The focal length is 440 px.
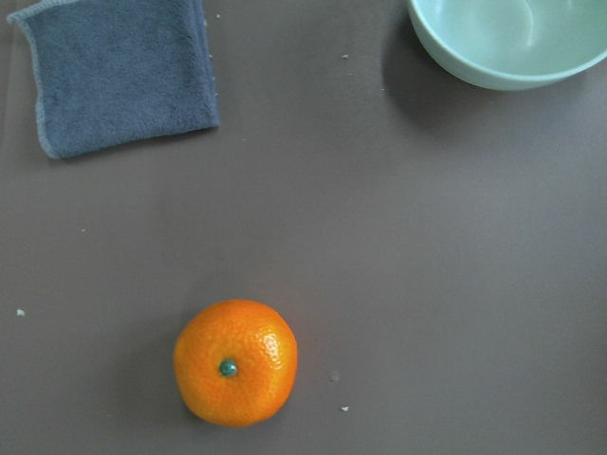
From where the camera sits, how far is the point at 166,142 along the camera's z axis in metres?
0.307

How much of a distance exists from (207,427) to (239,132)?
0.648ft

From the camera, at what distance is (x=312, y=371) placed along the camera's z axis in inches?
11.21

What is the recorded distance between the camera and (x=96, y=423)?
28.8 cm

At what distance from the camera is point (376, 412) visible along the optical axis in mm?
280

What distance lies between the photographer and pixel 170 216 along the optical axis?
301mm

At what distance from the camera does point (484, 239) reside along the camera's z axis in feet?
0.945

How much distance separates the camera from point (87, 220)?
0.304 meters

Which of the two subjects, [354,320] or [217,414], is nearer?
[217,414]

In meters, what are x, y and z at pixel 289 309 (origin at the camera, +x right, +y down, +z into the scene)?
(-0.010, 0.055, 0.290)

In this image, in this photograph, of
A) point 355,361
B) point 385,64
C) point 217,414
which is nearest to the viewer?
point 217,414

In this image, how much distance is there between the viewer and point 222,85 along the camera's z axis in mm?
309

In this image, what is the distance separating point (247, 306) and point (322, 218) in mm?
82

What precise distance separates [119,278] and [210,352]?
105 millimetres

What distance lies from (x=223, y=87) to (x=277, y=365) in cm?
19.2

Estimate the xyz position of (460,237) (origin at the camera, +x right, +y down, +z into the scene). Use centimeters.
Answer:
(10.3, 0.7, 28.9)

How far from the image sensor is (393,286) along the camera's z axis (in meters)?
0.288

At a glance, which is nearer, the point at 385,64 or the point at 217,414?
the point at 217,414

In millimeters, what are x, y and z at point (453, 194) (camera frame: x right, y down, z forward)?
(99, -21, 292)

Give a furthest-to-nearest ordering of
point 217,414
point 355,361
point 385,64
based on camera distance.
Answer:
point 385,64, point 355,361, point 217,414

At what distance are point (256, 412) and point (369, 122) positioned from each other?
19.6 cm

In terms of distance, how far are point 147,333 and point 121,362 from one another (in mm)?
25

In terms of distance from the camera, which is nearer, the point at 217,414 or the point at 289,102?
the point at 217,414
